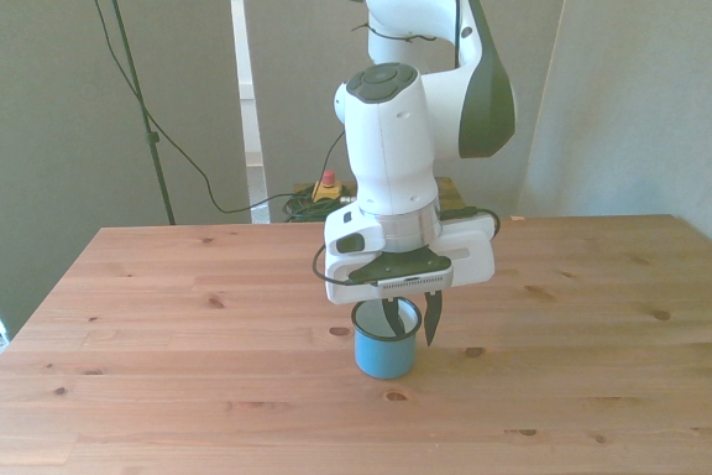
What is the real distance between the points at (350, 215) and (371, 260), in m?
0.057
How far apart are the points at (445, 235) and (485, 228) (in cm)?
4.5
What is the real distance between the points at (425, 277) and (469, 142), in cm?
15.6
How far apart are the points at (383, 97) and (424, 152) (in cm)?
6.7
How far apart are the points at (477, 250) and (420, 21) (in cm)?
31.2
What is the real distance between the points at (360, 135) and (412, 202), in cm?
8.5
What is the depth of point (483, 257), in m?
0.539
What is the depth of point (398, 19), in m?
0.632
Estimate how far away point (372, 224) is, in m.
0.502
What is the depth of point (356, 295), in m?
0.573
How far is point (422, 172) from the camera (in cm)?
46.9
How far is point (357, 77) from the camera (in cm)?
45.8
